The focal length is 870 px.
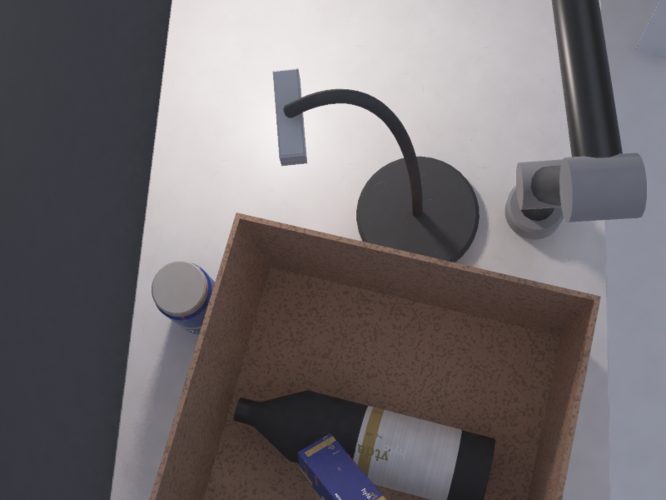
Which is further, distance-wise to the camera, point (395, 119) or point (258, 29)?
point (258, 29)

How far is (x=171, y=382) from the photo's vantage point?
3.758ft

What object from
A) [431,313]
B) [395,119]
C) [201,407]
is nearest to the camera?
[395,119]

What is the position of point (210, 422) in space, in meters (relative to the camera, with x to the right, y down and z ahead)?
(-0.147, 0.205, 1.043)

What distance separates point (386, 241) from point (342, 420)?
0.25 m

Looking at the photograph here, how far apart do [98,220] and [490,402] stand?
84.3 cm

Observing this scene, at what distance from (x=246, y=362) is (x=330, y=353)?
4.40 inches

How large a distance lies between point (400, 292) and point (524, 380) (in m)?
0.19

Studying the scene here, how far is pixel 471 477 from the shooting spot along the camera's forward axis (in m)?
0.99

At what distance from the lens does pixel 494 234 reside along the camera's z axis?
116.1 centimetres

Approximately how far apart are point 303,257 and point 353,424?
20.9 cm

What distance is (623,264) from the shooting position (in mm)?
1799

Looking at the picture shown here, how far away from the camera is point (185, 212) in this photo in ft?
3.96

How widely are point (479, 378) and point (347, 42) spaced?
0.51 m

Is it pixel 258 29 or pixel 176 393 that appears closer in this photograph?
pixel 176 393

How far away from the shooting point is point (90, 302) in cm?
157.9

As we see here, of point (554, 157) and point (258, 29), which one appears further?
point (258, 29)

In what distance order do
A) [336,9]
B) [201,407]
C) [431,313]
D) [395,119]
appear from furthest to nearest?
1. [336,9]
2. [431,313]
3. [201,407]
4. [395,119]

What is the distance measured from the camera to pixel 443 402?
1105 mm

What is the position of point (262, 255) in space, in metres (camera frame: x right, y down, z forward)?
(-0.090, 0.007, 1.113)

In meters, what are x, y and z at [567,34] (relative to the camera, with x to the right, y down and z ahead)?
(0.220, -0.202, 0.822)

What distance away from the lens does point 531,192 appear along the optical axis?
1.03m

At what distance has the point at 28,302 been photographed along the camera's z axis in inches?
52.35
